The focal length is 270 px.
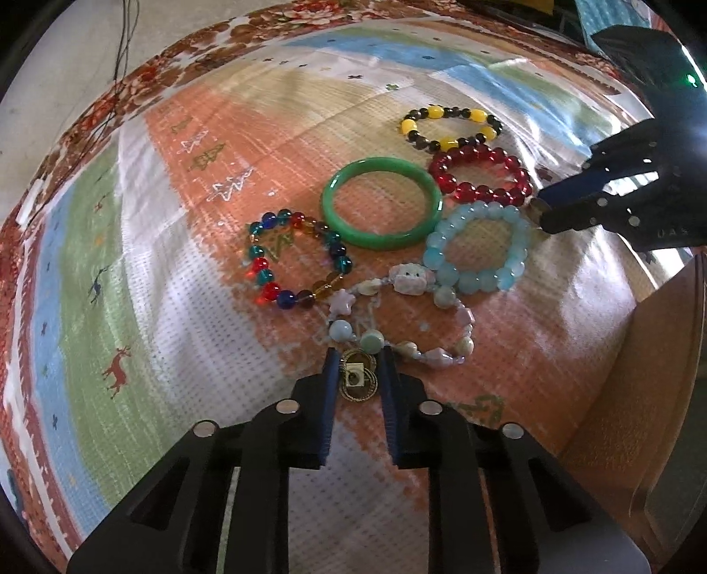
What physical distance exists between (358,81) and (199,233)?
235mm

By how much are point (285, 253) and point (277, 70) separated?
0.338 meters

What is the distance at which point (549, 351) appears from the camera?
10.9cm

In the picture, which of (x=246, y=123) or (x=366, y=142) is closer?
(x=366, y=142)

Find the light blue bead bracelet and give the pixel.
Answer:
[477,247]

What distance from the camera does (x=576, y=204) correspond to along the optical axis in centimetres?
11.7

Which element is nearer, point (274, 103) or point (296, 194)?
point (296, 194)

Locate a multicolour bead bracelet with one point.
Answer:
(296, 261)

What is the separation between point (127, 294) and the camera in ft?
0.459

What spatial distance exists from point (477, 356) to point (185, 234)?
19.3cm

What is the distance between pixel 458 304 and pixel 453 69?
0.326m

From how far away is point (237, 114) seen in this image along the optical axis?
0.754 feet

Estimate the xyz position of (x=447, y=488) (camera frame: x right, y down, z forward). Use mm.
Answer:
(20, 44, 47)

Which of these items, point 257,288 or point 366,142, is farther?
point 366,142

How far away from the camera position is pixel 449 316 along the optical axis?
124 millimetres

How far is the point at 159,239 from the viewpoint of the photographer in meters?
0.160

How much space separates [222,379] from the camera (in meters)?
0.114

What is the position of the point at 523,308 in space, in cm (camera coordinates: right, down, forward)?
(8.5, 0.9, 12.1)

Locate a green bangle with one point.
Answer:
(382, 202)

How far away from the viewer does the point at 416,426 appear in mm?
72

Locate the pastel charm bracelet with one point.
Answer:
[400,322]
